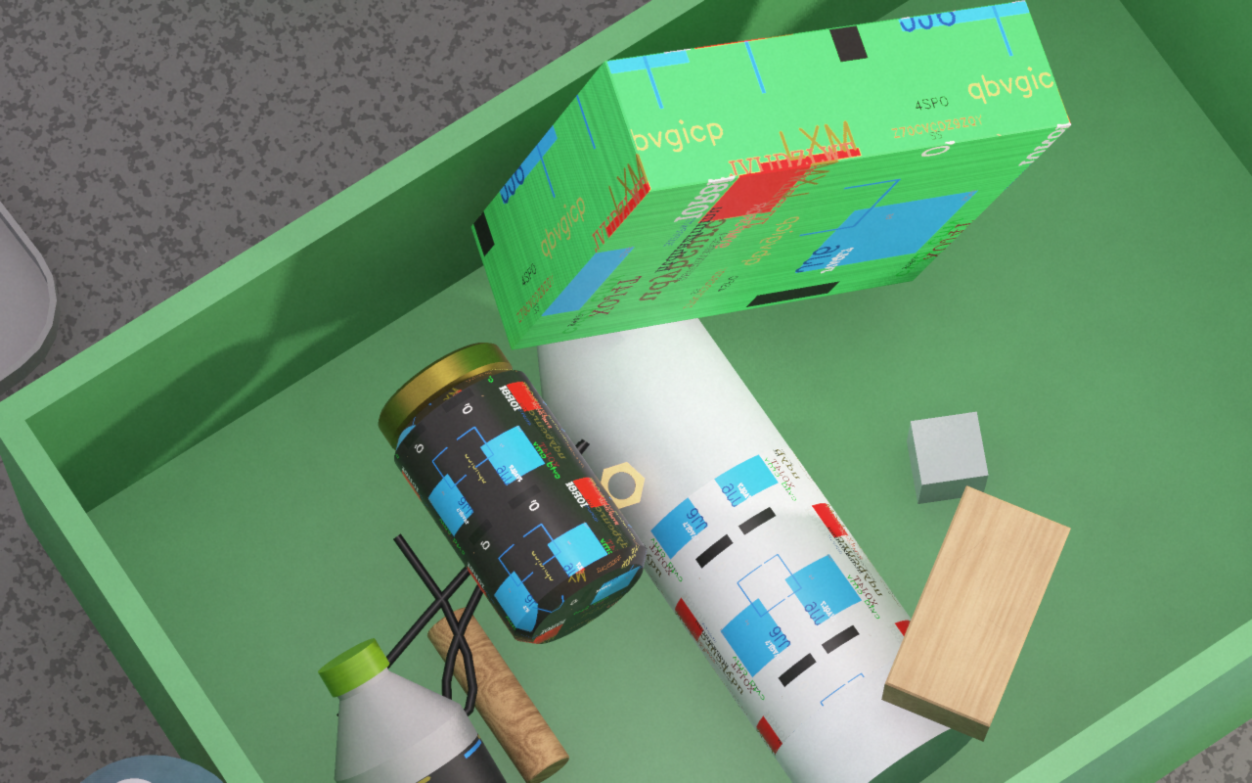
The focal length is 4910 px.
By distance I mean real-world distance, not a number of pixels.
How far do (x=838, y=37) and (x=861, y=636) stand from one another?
275mm

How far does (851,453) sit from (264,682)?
29.9 centimetres

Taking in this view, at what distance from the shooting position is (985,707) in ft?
7.052

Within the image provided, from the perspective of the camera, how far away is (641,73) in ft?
6.928

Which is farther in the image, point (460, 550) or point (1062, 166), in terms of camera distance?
point (1062, 166)

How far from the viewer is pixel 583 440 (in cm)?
226.6

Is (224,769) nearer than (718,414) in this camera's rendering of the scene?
Yes

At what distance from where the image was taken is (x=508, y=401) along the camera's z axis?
2207 millimetres

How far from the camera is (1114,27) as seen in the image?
7.902ft

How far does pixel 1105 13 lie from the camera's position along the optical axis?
94.92 inches

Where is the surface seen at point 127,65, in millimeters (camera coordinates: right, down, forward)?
(-244, -160, 2403)

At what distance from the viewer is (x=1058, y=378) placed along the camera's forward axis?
2.352 meters

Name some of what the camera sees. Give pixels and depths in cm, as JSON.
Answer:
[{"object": "box", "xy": [766, 171], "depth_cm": 211.6}, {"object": "nut", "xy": [636, 478], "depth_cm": 224.3}]

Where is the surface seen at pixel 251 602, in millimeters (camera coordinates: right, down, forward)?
(-176, 99, 2316)

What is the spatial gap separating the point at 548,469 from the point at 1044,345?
0.958ft

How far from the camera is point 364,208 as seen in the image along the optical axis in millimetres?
2199

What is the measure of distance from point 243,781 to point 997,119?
0.441m

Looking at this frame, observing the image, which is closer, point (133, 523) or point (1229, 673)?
point (1229, 673)
